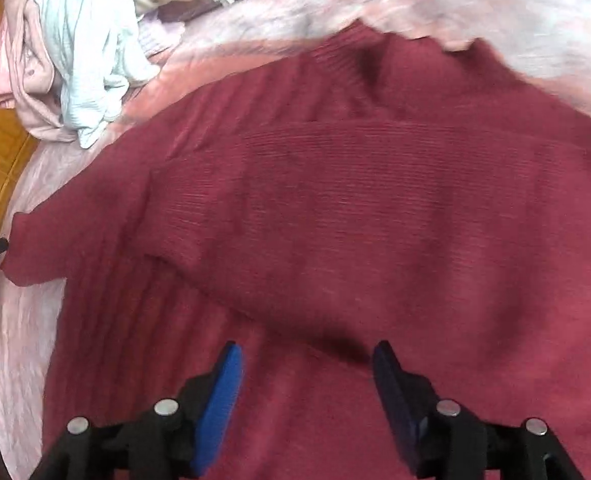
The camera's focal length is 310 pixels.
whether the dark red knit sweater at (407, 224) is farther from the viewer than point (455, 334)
Yes

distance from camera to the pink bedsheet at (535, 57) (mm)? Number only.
165

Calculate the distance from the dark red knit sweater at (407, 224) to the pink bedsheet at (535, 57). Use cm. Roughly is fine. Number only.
20

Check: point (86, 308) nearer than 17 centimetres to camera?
No

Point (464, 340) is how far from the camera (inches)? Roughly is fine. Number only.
5

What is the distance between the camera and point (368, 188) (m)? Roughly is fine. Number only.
0.16

